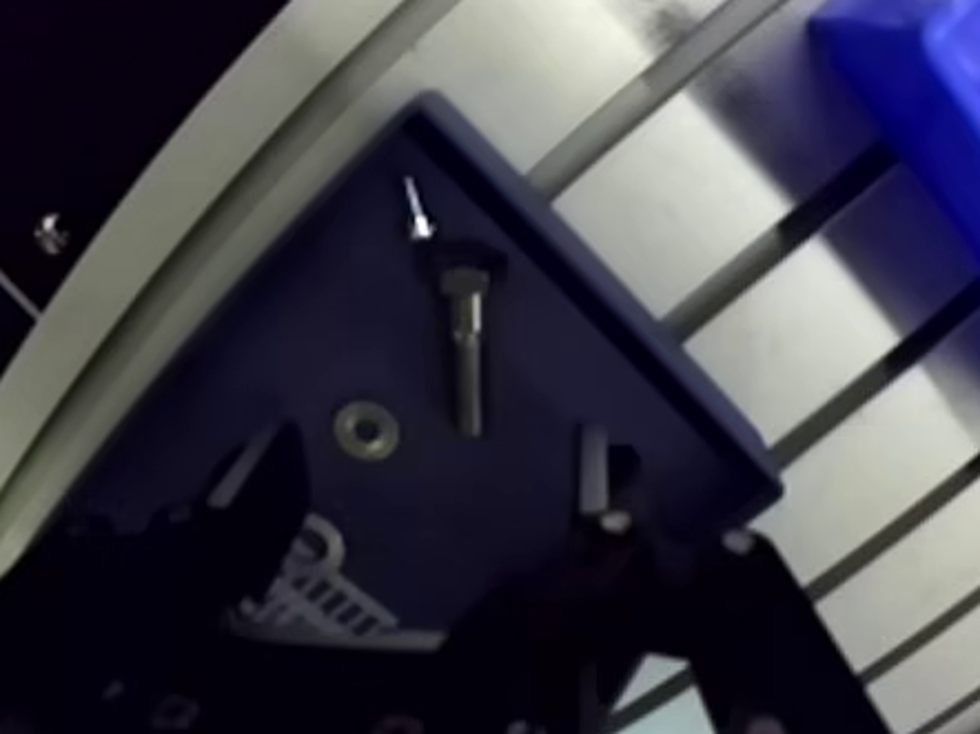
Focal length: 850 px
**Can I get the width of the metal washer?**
0.018 m.

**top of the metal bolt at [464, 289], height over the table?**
0.024 m.

